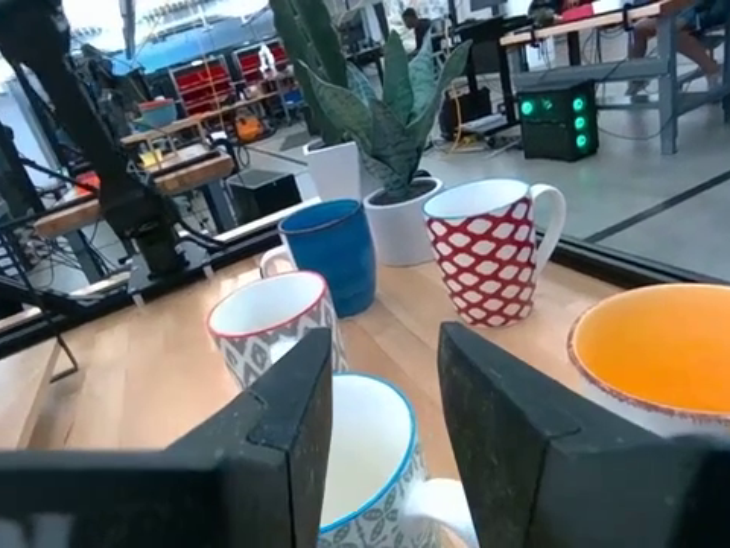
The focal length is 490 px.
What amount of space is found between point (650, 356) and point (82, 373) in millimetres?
545

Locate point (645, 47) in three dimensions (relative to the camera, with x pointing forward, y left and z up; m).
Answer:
(3.064, -1.669, 1.350)

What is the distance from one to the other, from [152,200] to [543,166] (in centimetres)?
319.8

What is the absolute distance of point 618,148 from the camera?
3.336m

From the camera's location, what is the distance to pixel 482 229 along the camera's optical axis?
14.50 inches

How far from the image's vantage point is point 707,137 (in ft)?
10.117

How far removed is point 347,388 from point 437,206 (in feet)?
0.764

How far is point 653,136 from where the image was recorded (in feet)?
10.990

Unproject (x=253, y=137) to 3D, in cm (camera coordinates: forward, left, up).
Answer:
(465.6, 106.9, 129.5)

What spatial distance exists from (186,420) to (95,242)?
1.911 metres

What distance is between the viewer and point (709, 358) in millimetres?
224

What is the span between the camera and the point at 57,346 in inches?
21.37

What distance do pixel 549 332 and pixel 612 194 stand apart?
2.625m

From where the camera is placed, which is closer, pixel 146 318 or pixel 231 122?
pixel 146 318

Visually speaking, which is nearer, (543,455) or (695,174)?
(543,455)

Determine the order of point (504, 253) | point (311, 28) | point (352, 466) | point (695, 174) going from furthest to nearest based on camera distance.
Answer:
point (695, 174) > point (311, 28) > point (504, 253) > point (352, 466)

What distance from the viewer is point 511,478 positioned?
0.238 feet

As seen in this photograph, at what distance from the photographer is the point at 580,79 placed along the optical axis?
10.656 feet

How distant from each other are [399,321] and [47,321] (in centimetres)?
49.6

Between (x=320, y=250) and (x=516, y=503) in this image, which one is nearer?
(x=516, y=503)

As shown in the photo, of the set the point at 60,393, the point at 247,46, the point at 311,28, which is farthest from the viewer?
the point at 247,46

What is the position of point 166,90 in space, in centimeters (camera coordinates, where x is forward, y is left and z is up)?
(427.7, 176.4, 162.7)

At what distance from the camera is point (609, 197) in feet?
8.840
